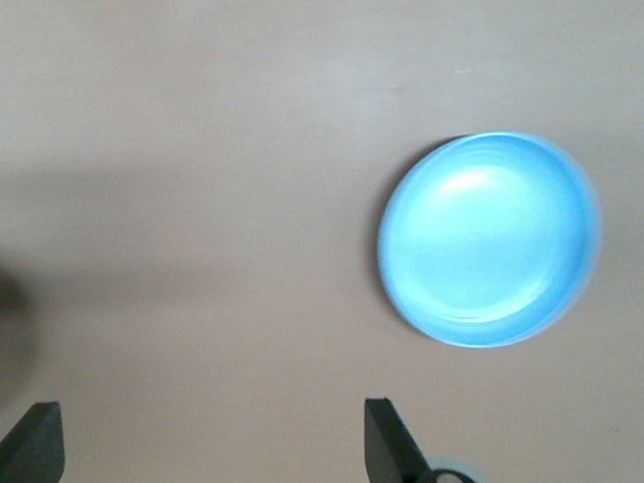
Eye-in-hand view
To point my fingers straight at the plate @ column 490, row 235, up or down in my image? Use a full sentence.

In this camera frame, the fingers aim at the plate once they move up.

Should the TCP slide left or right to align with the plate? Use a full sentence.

Relative to the end effector, the plate falls on the right.

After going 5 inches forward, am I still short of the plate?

Yes.

